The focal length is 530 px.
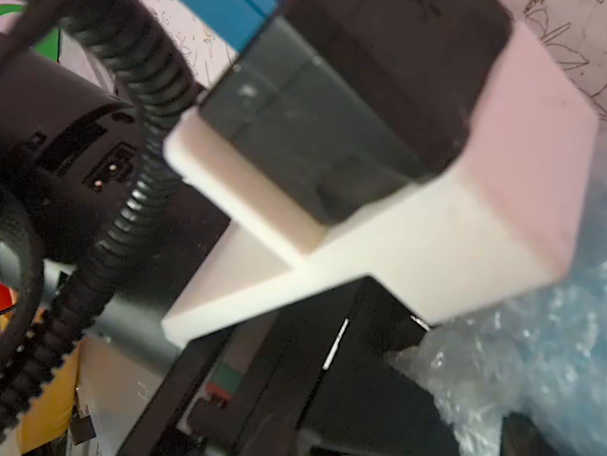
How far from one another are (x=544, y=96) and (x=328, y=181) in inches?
1.19

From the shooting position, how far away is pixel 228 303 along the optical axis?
9.9cm

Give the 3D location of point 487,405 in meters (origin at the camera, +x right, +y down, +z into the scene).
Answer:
(0.036, 0.031, 0.101)

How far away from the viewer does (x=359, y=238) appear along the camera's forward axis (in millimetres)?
70

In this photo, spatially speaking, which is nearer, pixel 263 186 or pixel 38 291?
pixel 263 186

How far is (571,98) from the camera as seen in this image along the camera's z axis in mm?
66

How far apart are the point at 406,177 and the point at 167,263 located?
0.287ft

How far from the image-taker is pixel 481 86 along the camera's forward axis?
6.0 centimetres

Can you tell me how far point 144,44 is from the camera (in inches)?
3.08

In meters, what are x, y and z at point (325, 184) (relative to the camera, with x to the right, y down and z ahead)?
(0.003, -0.005, 0.068)

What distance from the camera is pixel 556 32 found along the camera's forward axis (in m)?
0.150

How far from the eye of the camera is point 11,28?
0.220ft

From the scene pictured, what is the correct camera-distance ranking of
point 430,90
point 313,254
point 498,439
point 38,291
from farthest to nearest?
point 38,291 → point 498,439 → point 313,254 → point 430,90

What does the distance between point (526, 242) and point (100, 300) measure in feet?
0.324

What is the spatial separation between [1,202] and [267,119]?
0.093 m

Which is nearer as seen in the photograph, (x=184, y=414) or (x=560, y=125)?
(x=560, y=125)

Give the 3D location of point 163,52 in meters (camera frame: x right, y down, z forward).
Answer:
(-0.020, -0.025, 0.081)

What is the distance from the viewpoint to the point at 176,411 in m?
0.114

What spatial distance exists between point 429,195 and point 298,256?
2.5cm

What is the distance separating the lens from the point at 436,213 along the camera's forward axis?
0.061m

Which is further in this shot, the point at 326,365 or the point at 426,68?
the point at 326,365

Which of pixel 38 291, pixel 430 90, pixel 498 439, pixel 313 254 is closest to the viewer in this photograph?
pixel 430 90
